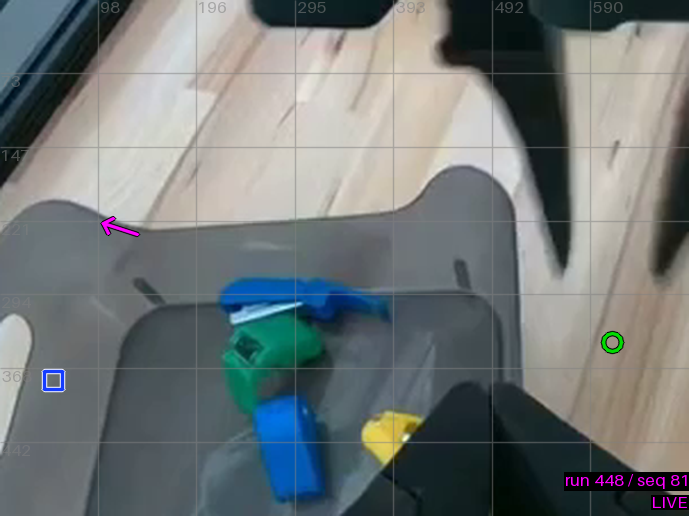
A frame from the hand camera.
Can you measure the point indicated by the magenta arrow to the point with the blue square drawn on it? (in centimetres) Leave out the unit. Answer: 6.7
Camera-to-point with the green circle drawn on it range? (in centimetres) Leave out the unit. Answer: 29.0
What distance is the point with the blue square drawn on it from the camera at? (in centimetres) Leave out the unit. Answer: 30.9
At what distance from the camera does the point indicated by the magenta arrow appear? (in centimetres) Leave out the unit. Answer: 30.3
